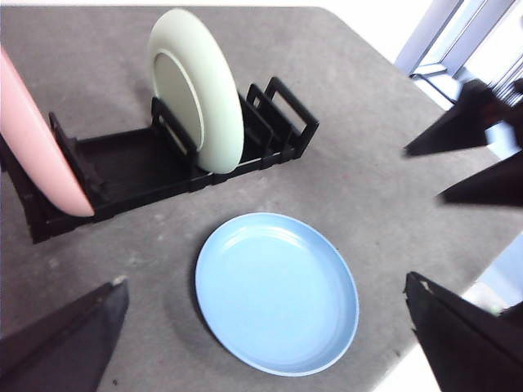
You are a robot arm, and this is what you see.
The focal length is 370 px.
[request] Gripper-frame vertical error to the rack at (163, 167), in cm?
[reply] In the gripper frame, the vertical correction needed to align with the rack at (163, 167) is 6.9cm down.
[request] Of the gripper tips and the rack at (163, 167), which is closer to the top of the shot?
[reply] The rack at (163, 167) is nearer the top of the shot than the gripper tips.
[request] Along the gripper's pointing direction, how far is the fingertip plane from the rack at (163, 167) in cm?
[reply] 38.6cm more.
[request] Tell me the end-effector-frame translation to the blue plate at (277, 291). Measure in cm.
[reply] Move the gripper 1.1cm to the right, 19.5cm down and 27.8cm forward.
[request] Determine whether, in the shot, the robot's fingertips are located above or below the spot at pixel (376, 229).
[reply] The robot's fingertips appear below the spot at pixel (376, 229) in the shot.
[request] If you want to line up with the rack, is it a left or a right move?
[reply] Hmm, left.
